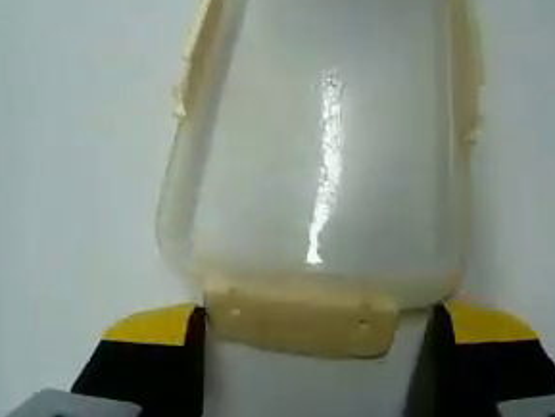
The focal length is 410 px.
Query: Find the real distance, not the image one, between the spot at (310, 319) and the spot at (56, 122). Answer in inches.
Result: 5.8
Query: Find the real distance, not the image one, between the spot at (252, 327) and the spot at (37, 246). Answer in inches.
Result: 4.2
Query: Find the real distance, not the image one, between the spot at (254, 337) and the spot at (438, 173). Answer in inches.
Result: 3.2
